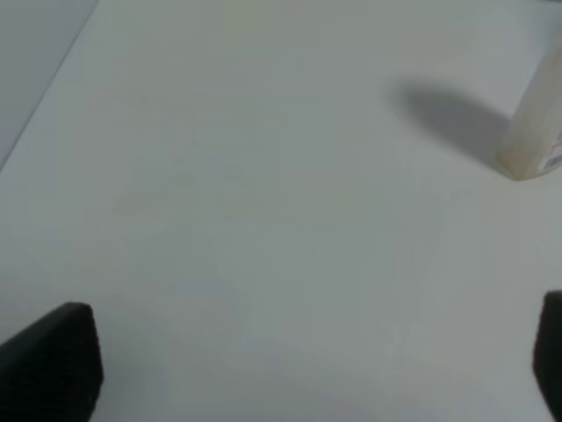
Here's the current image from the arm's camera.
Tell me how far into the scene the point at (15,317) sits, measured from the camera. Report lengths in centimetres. 36.6 cm.
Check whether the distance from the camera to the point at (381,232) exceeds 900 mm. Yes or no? No.
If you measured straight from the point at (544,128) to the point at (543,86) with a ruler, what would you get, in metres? 0.033 m.
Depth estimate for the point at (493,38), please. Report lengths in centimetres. 59.7 cm.
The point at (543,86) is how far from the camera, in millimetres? 396 mm.
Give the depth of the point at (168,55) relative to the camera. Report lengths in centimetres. 56.8 cm.
